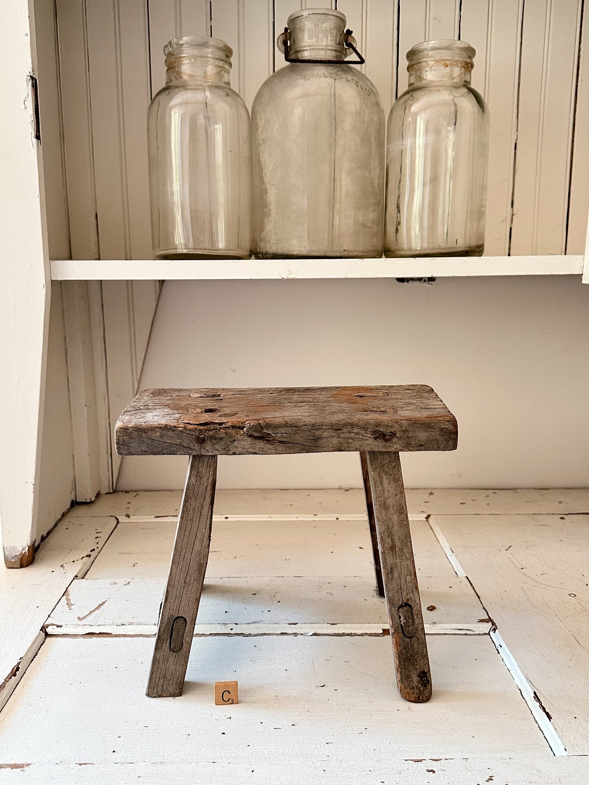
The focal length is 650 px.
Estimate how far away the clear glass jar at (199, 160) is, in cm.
98.4
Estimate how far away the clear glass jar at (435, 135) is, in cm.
98.2
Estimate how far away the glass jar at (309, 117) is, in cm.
97.4
